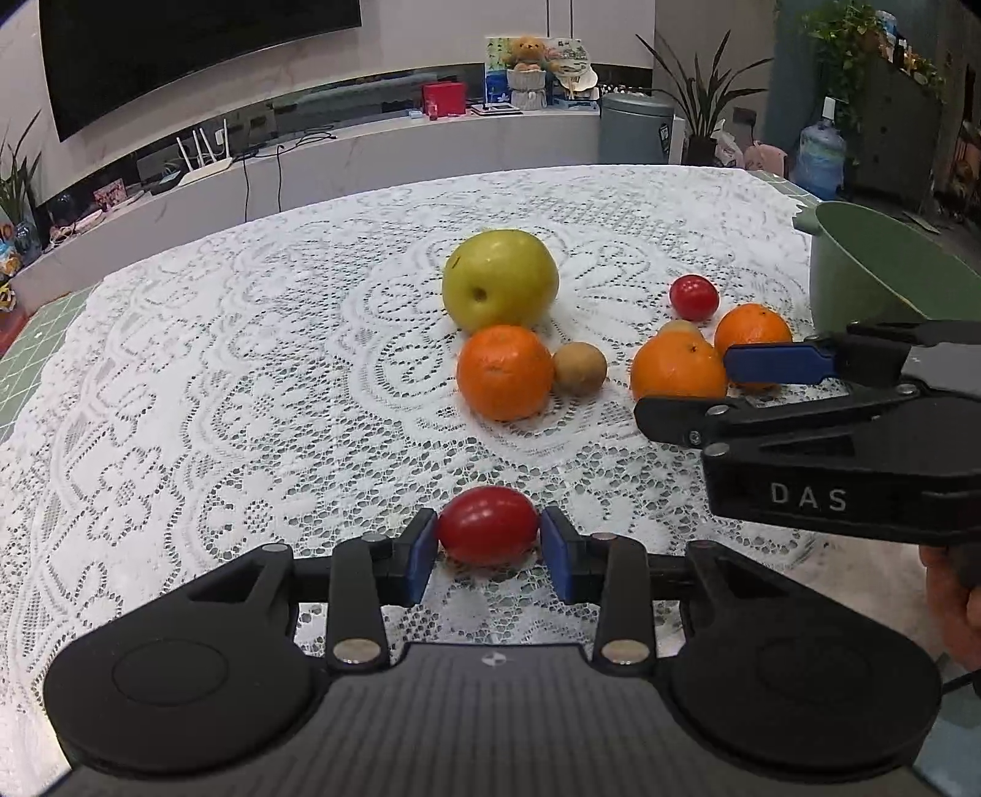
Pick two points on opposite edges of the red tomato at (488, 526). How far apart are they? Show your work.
Physical size ≈ 2.9 cm
Opposite edges: (486, 569), (490, 485)
Size in pixels = √((490 - 486)² + (569 - 485)²) = 84 px
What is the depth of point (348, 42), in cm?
114.6
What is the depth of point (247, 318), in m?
0.289
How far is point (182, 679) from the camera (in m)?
0.043
